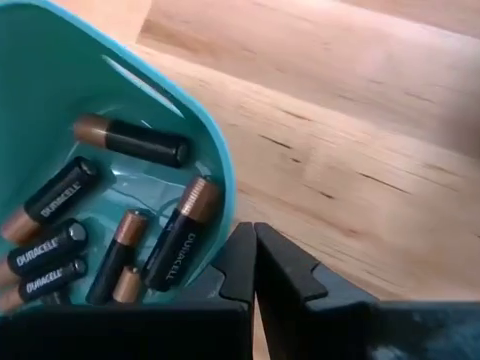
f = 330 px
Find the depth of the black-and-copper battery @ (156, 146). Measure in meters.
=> Maybe 0.131 meters.
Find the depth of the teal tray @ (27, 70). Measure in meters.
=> Maybe 0.127 meters.
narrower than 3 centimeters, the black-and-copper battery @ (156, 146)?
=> yes
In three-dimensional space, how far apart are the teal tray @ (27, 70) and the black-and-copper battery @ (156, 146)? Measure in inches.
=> Approximately 2.3 inches.
